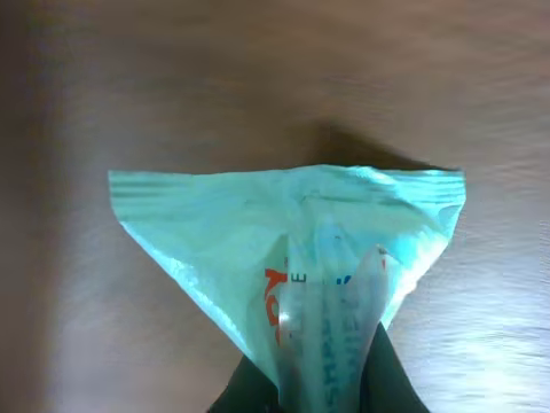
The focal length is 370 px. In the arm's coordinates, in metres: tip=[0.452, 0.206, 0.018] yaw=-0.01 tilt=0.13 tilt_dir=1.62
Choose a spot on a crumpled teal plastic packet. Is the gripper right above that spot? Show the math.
Crumpled teal plastic packet: at (298, 242)
Where the gripper would land: (316, 295)
Offset right in the picture ≈ -0.003 m
Offset up in the picture ≈ 0.029 m
Picture right, in the arm's axes = (cos(yaw), sin(yaw)) = (cos(-0.01), sin(-0.01)) = (1.000, -0.010)
Picture up, in the arm's axes = (-sin(yaw), cos(yaw)) = (0.010, 1.000)
Move = offset right · picture right + offset up · picture up = -0.003 · (1.000, -0.010) + 0.029 · (0.010, 1.000) = (-0.003, 0.029) m
Goal = tip + move = (0.452, 0.206) + (-0.003, 0.029) = (0.449, 0.235) m
Distance to move = √((-0.003)² + 0.029²) = 0.029 m
Lined up (within 0.02 m)? 0.029 ≥ 0.02, so no
